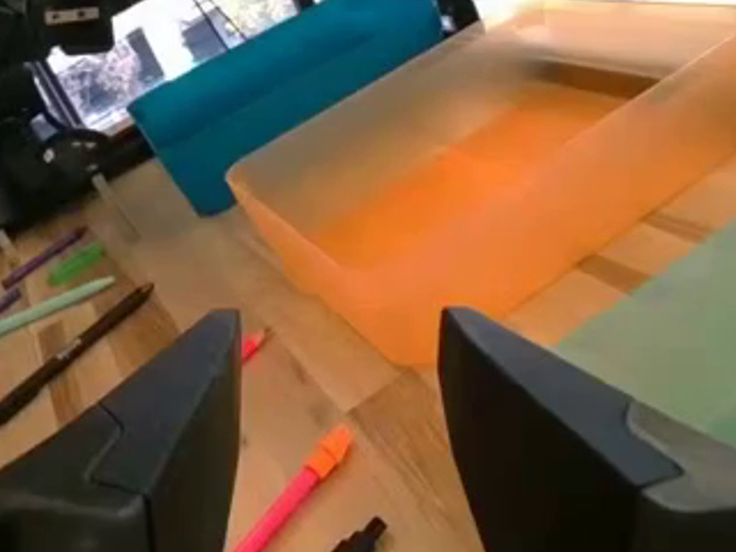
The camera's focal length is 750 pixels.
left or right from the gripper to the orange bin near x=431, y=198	right
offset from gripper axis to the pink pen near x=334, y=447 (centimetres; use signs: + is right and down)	1, 16
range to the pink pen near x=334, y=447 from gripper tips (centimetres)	23
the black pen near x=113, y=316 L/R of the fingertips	left
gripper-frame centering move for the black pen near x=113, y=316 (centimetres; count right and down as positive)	-12, 19
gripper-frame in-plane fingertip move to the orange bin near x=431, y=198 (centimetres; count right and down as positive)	9, 11
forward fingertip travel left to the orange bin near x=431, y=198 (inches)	14
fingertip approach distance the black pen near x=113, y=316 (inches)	14
